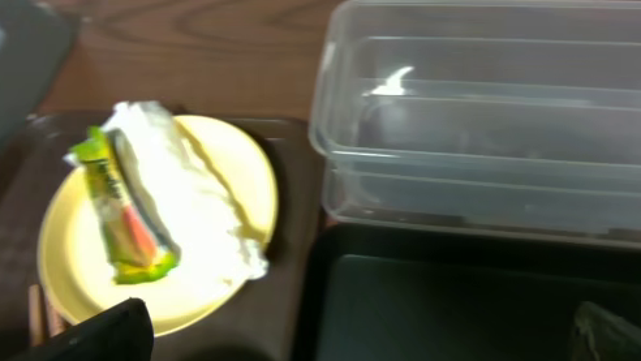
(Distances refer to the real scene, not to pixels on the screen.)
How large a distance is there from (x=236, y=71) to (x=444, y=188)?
254mm

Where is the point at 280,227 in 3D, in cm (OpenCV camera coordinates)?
(-3.1, 3.7, 33.9)

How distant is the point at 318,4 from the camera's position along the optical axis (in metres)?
0.459

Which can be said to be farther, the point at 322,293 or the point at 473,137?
the point at 473,137

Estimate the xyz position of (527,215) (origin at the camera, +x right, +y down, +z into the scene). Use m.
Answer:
(0.150, 0.026, 0.295)

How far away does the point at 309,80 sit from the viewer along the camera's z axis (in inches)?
16.18

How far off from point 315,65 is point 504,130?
0.189 meters

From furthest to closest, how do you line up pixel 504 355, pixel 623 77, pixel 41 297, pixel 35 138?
1. pixel 35 138
2. pixel 41 297
3. pixel 623 77
4. pixel 504 355

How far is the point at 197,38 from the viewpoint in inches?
18.12

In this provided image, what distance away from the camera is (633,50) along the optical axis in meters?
0.292

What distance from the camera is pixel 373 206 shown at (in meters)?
0.331

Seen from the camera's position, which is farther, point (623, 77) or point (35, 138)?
point (35, 138)

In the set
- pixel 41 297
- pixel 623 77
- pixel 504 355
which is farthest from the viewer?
pixel 41 297

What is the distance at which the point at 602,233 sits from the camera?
292mm

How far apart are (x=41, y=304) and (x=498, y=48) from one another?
1.309 feet

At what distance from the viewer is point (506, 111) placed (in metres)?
0.357

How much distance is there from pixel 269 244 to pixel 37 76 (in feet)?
1.014

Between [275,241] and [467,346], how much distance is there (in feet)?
0.521

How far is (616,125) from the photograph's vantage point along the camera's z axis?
33.5cm

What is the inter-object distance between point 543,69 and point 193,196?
0.966ft

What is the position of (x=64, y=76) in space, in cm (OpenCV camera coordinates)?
(-26.6, -10.9, 46.1)

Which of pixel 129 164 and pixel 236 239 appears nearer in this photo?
pixel 236 239

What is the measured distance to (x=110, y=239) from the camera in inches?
12.94
